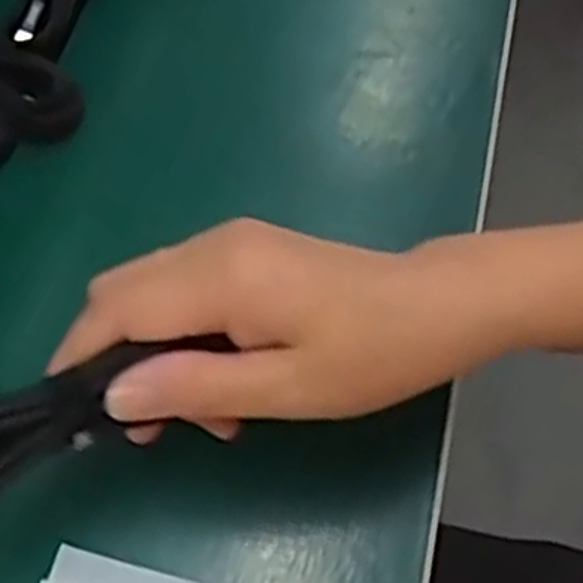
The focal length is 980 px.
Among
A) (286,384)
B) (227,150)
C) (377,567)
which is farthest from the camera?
(227,150)

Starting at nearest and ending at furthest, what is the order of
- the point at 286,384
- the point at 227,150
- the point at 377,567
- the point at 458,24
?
the point at 286,384 → the point at 377,567 → the point at 458,24 → the point at 227,150

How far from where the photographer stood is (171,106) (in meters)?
0.601

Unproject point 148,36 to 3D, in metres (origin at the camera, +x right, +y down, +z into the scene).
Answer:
(-0.084, -0.150, 0.565)

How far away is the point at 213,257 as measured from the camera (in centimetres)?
30.5

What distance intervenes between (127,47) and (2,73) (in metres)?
0.150

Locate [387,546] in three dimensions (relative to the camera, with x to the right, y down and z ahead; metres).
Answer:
(0.033, 0.089, 0.362)

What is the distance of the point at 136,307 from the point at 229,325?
0.100 ft

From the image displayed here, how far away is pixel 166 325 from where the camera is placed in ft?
1.005

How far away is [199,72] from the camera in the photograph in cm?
57.7

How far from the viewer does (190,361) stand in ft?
0.998

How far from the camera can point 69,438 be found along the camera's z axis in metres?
0.304

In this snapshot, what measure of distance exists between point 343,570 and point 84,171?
370 millimetres

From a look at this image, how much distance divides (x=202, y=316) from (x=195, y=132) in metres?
0.329

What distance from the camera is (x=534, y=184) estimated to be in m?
1.881

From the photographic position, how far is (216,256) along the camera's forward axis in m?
0.306

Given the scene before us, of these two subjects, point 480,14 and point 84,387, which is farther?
point 480,14

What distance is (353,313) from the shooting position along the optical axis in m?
0.309

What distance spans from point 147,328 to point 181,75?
31.0 cm

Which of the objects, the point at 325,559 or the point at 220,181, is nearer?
the point at 325,559

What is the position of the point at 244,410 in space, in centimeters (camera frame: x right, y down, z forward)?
(-1.5, 3.6, 30.9)

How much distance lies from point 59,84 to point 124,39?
0.518ft

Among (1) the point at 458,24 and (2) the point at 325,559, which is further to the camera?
(1) the point at 458,24
